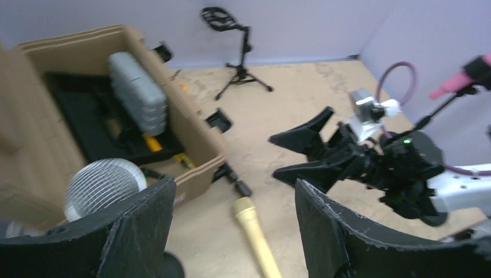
The approach depth from the fingertips to the microphone @ [109, 179] is about 1.8 centimetres.
Centering the tool tip on the microphone @ [109, 179] calls for a sideways translation of 9.3 centimetres to the left.
